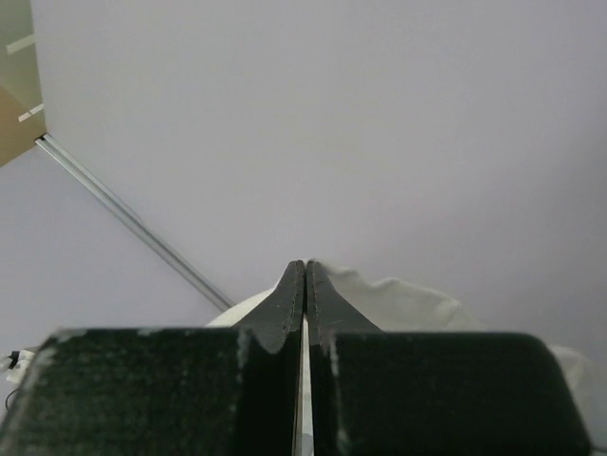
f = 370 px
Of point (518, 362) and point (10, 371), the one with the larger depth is point (10, 371).
